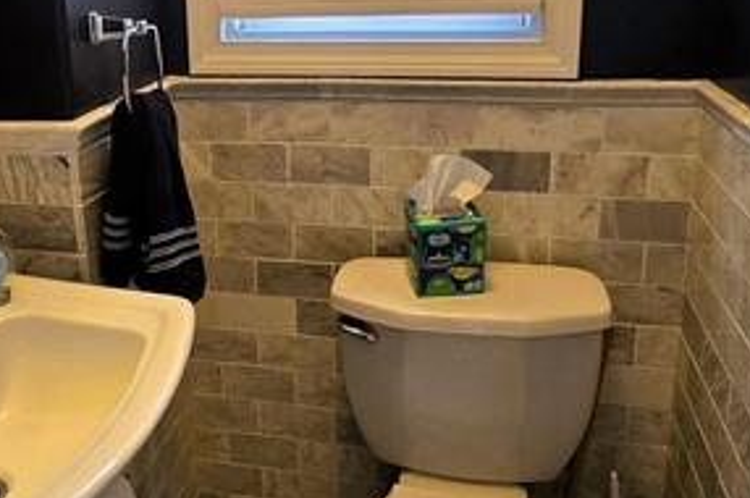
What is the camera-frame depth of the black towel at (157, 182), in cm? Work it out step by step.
Edges: (156, 86), (191, 303)
Actual span parallel to the image plane ≈ 38.9 cm
Span in pixels = √((191 - 156)² + (303 - 86)²) = 220 px
Focal length ≈ 810 px
Distance = focal length · actual span / span in pixels = 810 · 38.9 / 220 = 143.2 cm
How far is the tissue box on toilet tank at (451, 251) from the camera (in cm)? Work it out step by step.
Edges: (448, 212), (448, 297)
Actual span parallel to the image plane ≈ 15.2 cm
Span in pixels = 297 - 212 = 85 px
Distance = focal length · actual span / span in pixels = 810 · 15.2 / 85 = 144.8 cm
